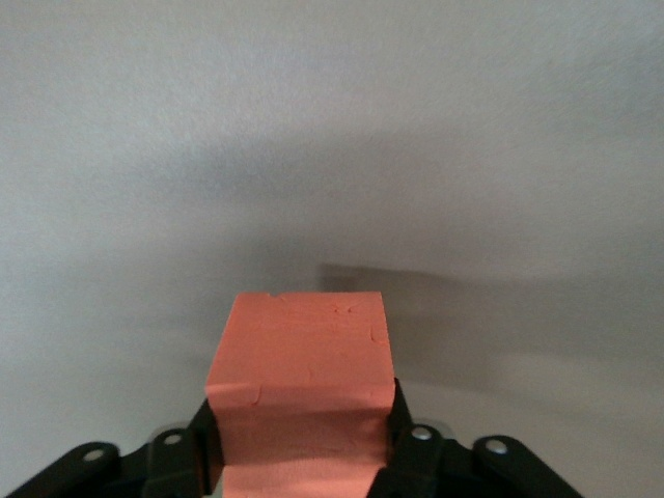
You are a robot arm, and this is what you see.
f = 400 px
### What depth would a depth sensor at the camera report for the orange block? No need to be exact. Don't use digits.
One hundred fifty millimetres

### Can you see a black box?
No

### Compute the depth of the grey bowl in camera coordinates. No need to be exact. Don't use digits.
No grey bowl in this image

